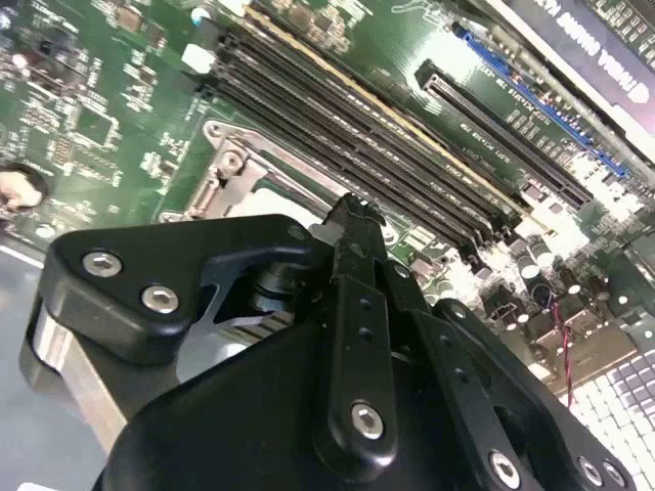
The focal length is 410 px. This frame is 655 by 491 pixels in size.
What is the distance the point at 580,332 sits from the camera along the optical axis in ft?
0.684

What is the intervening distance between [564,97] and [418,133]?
0.080 m

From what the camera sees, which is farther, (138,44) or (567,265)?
(567,265)

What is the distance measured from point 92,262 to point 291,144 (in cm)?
11.4

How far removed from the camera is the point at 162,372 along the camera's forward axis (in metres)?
0.070

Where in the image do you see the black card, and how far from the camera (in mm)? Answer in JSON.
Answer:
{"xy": [604, 52], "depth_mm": 84}

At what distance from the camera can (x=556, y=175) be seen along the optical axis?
0.164 meters

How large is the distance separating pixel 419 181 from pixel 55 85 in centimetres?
15.0

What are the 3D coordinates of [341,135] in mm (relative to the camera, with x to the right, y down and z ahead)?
(6, -44, 167)

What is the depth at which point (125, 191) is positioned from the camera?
0.637ft

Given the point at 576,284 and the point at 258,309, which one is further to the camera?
the point at 576,284

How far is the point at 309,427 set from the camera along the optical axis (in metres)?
0.065

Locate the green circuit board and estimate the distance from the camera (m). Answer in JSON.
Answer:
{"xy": [93, 102], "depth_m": 0.169}

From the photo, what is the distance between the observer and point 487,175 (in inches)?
6.91

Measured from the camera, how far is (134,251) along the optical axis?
77 millimetres

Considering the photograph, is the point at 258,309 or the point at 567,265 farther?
the point at 567,265

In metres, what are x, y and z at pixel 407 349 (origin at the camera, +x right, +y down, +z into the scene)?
(0.019, 0.025, 0.095)

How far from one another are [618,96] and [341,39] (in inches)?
3.70

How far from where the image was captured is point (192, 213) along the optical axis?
19.2 cm
